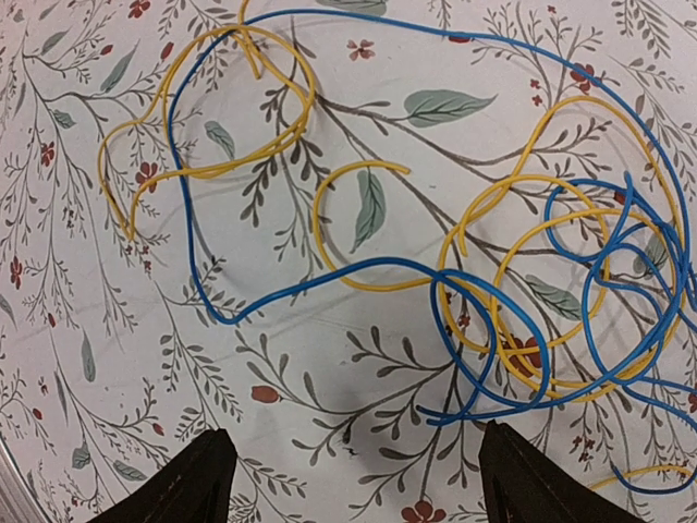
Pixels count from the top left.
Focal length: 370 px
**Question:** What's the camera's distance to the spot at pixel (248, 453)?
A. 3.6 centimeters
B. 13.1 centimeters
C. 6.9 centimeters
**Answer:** B. 13.1 centimeters

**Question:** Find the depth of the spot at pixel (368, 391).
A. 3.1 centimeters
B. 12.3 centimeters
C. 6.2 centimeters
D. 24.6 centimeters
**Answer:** B. 12.3 centimeters

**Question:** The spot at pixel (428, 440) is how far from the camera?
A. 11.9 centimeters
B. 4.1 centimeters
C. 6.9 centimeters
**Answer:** A. 11.9 centimeters

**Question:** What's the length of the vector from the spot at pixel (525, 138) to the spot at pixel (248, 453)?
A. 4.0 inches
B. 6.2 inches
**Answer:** B. 6.2 inches

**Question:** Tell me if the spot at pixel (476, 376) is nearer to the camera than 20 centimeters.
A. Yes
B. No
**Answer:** A. Yes

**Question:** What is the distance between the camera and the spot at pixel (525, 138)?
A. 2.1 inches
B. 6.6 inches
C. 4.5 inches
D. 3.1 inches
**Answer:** C. 4.5 inches

